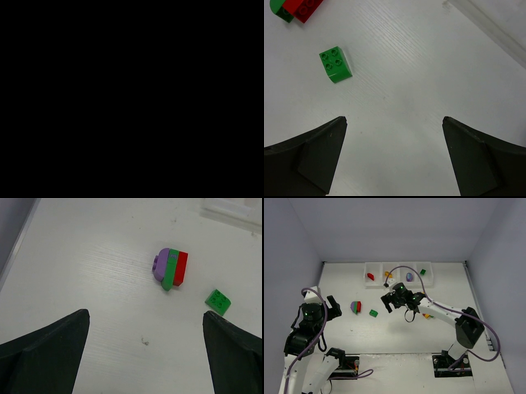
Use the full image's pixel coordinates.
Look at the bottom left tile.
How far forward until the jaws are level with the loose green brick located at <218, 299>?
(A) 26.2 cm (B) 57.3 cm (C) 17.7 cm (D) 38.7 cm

C

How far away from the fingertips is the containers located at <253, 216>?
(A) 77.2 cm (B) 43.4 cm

B

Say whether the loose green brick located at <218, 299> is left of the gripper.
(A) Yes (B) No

B

